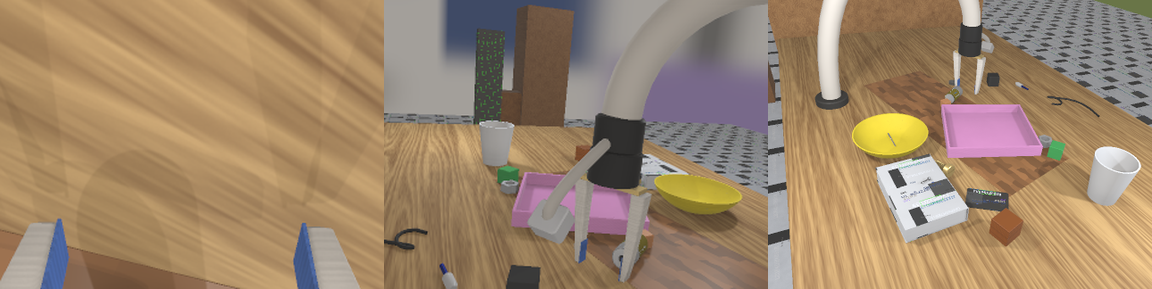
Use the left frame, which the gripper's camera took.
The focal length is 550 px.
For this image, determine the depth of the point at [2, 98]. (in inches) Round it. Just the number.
5
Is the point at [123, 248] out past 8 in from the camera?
No
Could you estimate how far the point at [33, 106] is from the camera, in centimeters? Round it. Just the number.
13
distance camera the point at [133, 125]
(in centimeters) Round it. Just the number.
13
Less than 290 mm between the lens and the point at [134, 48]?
Yes
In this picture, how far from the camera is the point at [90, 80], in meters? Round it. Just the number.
0.13
